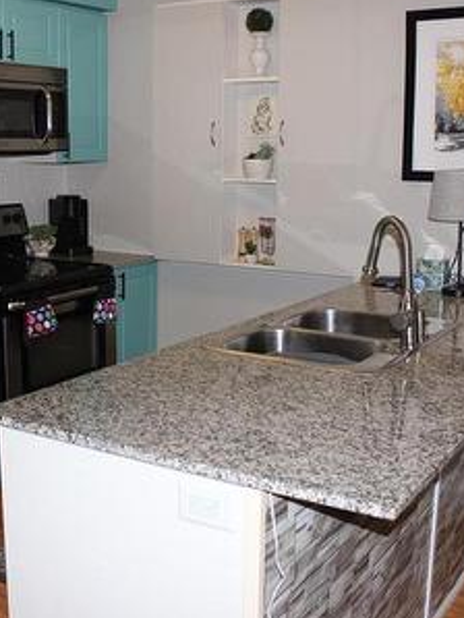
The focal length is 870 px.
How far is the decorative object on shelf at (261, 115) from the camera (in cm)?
421.1
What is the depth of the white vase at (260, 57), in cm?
403.5
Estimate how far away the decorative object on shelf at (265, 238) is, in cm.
421.9
